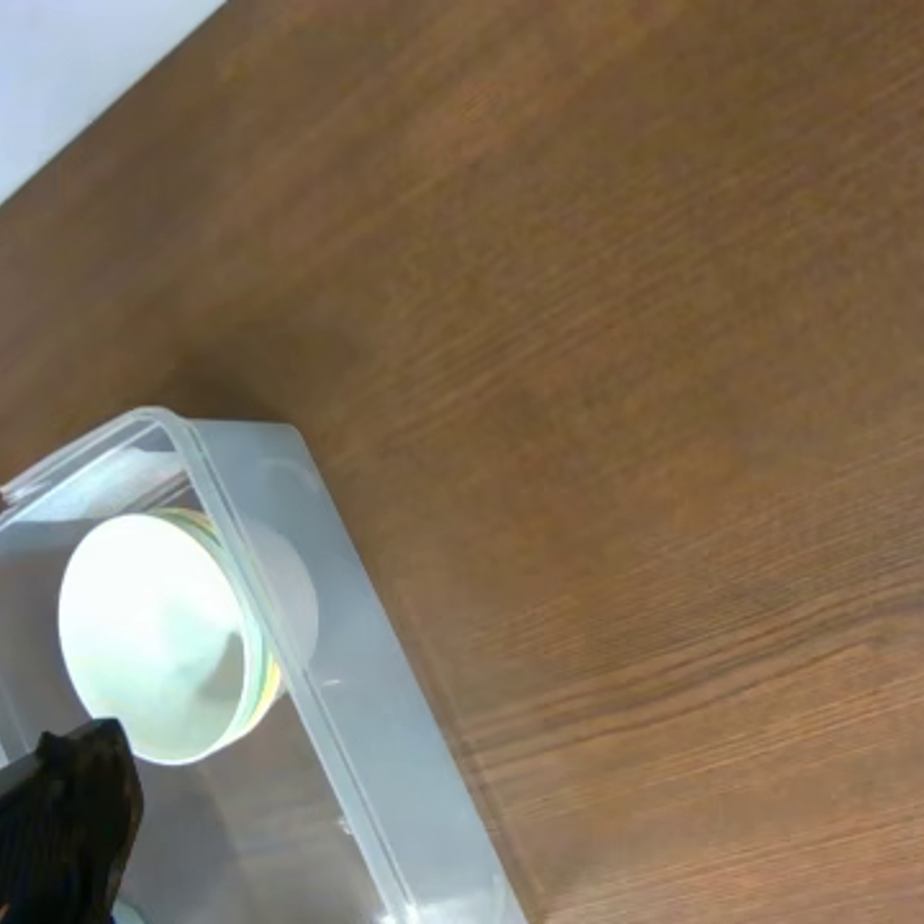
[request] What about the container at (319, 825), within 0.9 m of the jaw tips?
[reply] Yes
